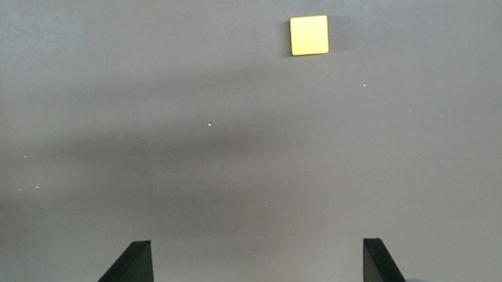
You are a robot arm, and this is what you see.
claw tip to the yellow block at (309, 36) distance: 0.36 metres
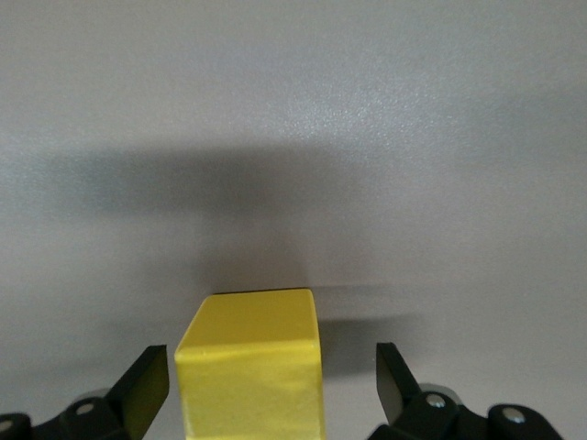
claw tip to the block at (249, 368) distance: 0.05 metres
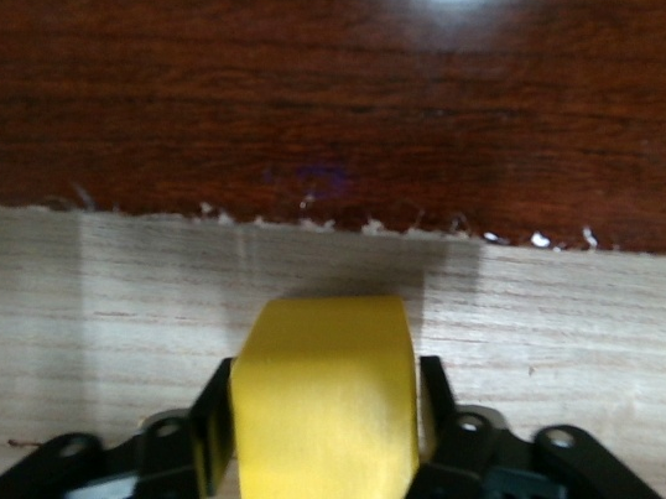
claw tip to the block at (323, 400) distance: 0.04 metres
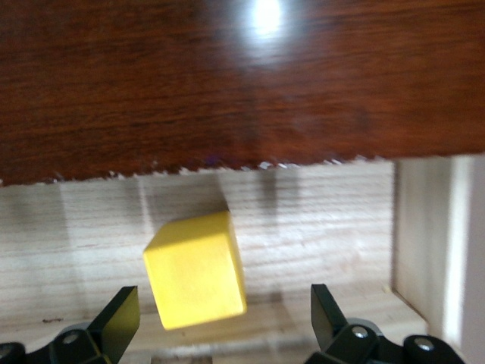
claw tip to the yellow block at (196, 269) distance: 0.02 metres
